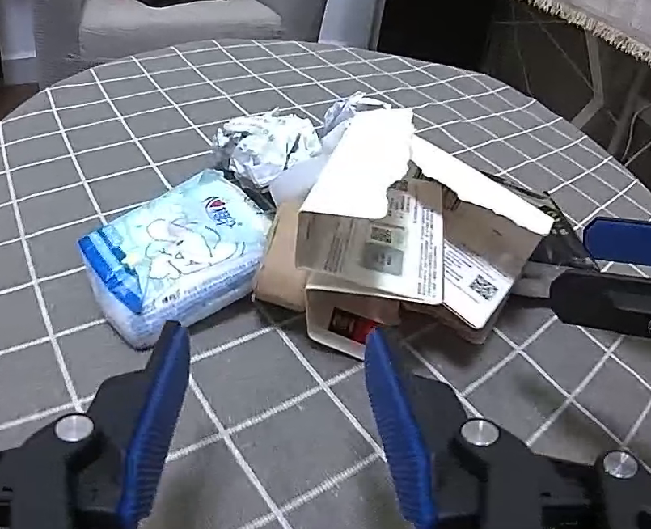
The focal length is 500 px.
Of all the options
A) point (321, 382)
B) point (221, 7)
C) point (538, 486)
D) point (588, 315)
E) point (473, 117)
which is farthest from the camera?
point (221, 7)

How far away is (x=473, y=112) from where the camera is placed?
0.389 metres

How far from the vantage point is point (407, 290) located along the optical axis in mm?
163

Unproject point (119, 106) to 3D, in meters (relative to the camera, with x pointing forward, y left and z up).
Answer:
(0.307, 0.141, 0.107)

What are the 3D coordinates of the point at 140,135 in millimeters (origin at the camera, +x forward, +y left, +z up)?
(283, 113, 78)

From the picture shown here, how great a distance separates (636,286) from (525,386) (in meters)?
0.070

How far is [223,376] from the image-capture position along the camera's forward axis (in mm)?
172

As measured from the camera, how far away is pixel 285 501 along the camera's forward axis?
0.462ft

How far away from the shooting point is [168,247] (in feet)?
0.603

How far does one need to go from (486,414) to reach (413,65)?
0.372 m

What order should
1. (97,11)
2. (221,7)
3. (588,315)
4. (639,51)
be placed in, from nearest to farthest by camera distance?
(588,315), (639,51), (97,11), (221,7)

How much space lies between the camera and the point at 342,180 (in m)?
0.154

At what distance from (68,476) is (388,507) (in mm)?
107

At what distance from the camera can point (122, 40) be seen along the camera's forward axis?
93.5 centimetres

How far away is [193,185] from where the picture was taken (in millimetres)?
207

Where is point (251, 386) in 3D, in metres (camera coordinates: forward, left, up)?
(0.171, 0.025, -0.043)

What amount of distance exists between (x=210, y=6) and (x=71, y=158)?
1.012m

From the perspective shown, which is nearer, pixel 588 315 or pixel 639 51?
pixel 588 315

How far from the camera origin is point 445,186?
187mm

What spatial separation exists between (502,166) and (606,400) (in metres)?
0.188

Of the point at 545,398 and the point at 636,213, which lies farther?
the point at 636,213

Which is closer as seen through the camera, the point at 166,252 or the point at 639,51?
the point at 166,252

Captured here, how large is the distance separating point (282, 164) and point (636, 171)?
117.9 centimetres
